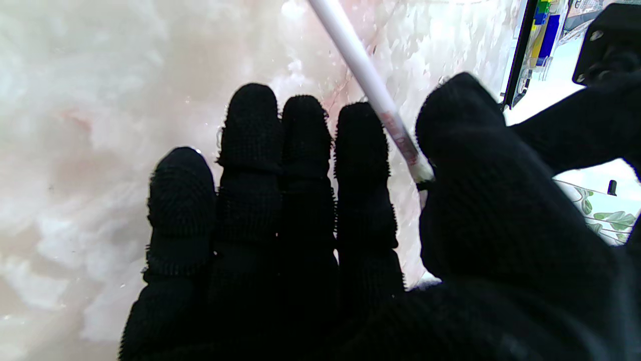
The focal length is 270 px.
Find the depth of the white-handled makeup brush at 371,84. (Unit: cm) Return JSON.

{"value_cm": 8.1}

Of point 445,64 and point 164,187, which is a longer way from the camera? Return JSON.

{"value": "point 445,64"}

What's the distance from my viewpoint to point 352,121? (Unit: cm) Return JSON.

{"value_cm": 9.8}

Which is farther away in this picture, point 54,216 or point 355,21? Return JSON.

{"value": "point 355,21"}

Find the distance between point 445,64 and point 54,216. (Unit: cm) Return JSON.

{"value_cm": 41.8}

